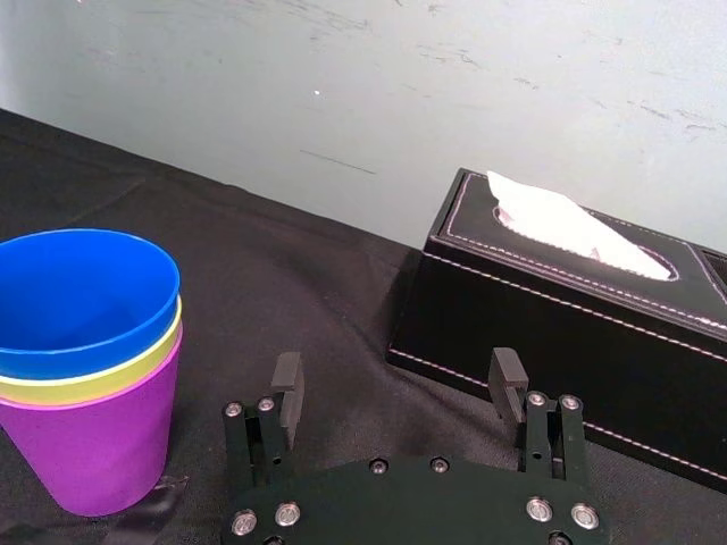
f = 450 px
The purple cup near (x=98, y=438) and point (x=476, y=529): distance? 11.8 cm or so.
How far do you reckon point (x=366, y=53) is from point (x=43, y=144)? Close to 38.6 cm.
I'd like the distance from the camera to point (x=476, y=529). The camera is 10.7 cm from point (x=476, y=529).
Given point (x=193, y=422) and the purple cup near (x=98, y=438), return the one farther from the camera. Point (x=193, y=422) is the more distant one.
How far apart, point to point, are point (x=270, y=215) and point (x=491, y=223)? Roughly 21.5 cm in a straight line.
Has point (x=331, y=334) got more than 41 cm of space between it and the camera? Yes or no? no
